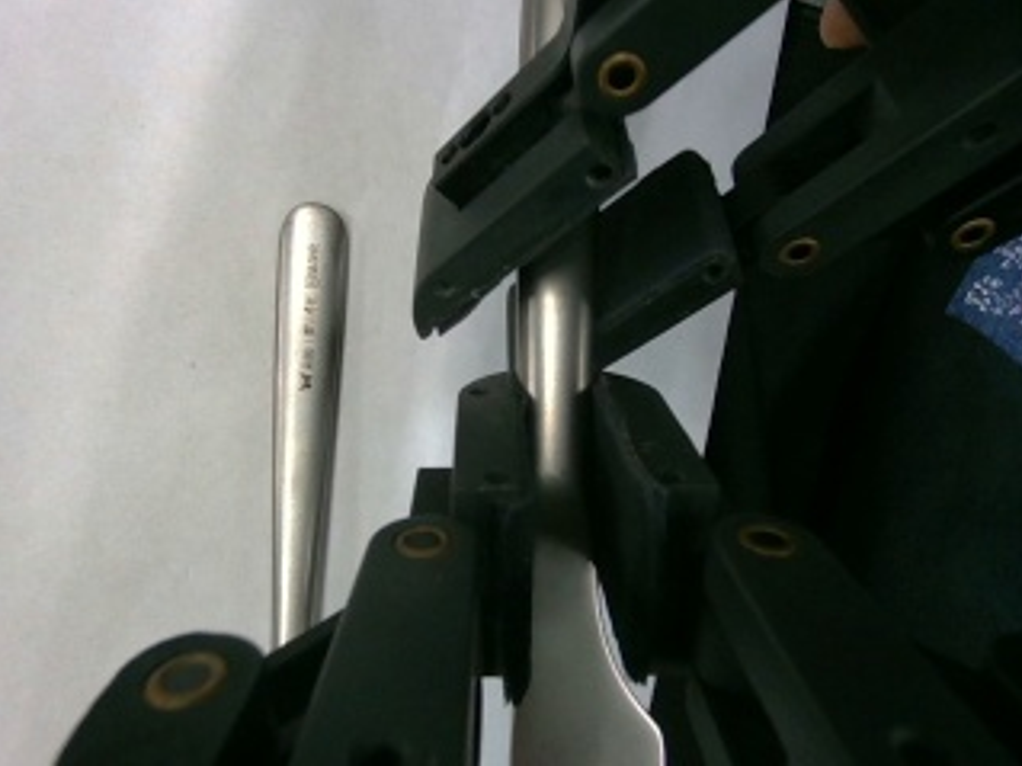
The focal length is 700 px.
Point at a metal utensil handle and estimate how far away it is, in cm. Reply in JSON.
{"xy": [309, 322], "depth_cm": 14.0}
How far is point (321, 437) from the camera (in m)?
0.14
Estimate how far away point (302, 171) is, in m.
0.14
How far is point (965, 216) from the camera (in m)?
0.09
